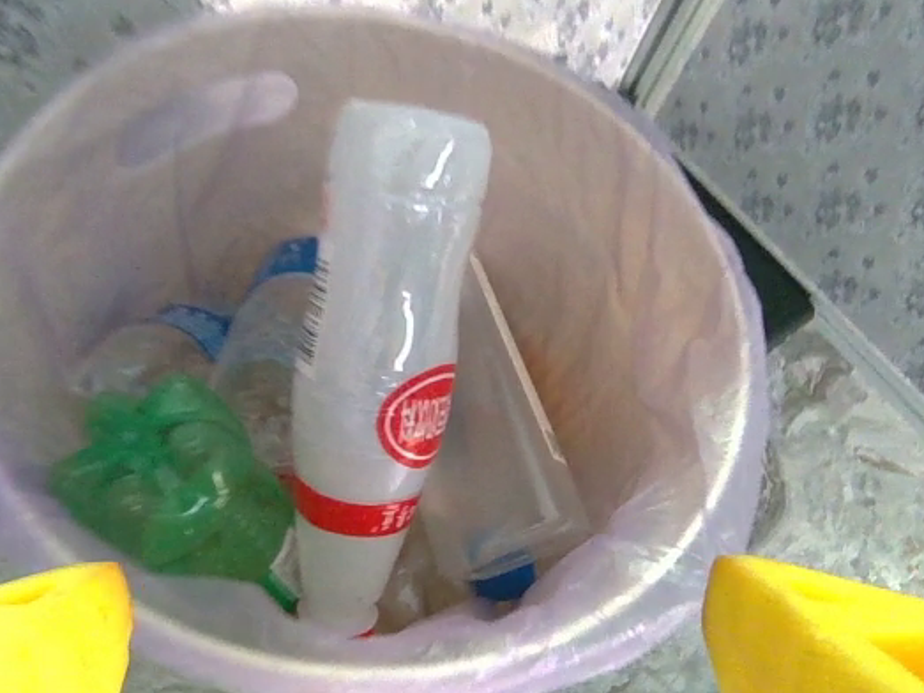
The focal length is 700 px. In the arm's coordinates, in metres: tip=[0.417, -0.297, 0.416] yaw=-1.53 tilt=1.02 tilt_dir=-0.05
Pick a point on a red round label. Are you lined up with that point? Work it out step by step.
Red round label: pixel (414, 416)
Spot straight below the gripper: (359, 676)
Offset right in the image ~ 0.016 m
Offset up in the image ~ 0.080 m
Image right, in the arm's axes = (cos(yaw), sin(yaw)) = (cos(-1.53), sin(-1.53)) = (0.041, -0.999)
Image up, in the arm's axes = (-sin(yaw), cos(yaw)) = (0.999, 0.041)
Move = offset right * image right + offset up * image up = 0.016 * (0.041, -0.999) + 0.080 * (0.999, 0.041) = (0.081, -0.013) m
Goal = tip + move = (0.417, -0.297) + (0.081, -0.013) = (0.498, -0.310) m
Distance to move = sqrt(0.081**2 + (-0.013)**2) = 0.082 m
Lined up (within 0.02 m)? 0.082 >= 0.02, so no
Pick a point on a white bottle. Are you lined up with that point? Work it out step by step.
White bottle: pixel (408, 168)
Spot straight below the gripper: (359, 676)
Offset right in the image ~ 0.007 m
Offset up in the image ~ 0.136 m
Image right, in the arm's axes = (cos(yaw), sin(yaw)) = (cos(-1.53), sin(-1.53)) = (0.041, -0.999)
Image up, in the arm's axes = (-sin(yaw), cos(yaw)) = (0.999, 0.041)
Move = offset right * image right + offset up * image up = 0.007 * (0.041, -0.999) + 0.136 * (0.999, 0.041) = (0.136, -0.001) m
Goal = tip + move = (0.417, -0.297) + (0.136, -0.001) = (0.553, -0.298) m
Distance to move = sqrt(0.136**2 + (-0.001)**2) = 0.136 m
Lined up (within 0.02 m)? 0.136 >= 0.02, so no
